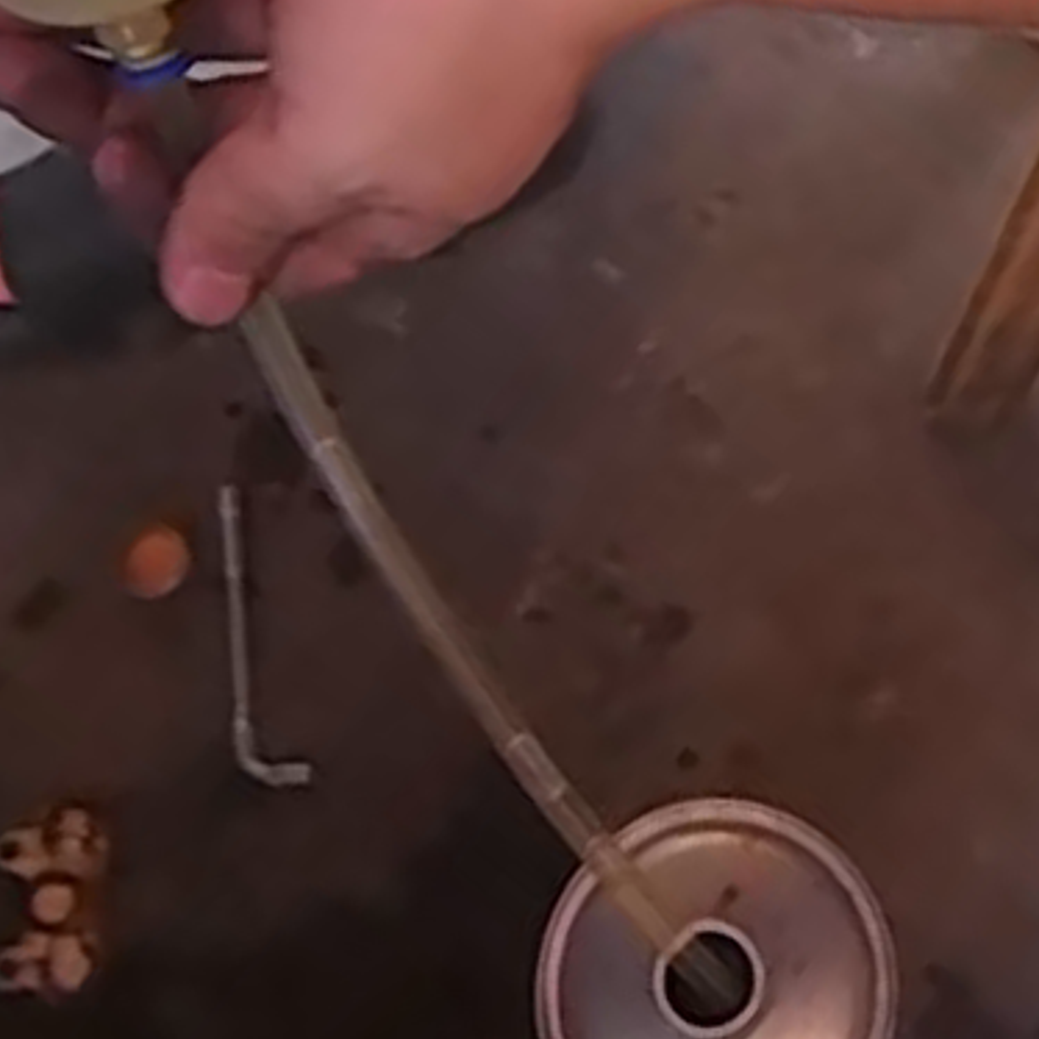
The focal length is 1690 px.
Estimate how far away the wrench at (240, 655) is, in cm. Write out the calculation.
Opposite edges: (217, 489), (295, 790)
True size parallel to the image plane: about 11.5 cm
Size in pixels = sqrt((295 - 217)^2 + (790 - 489)^2) = 311 px
Distance from the camera = focal length * true size / size in pixels = 1690 * 11.5 / 311 = 62.5 cm
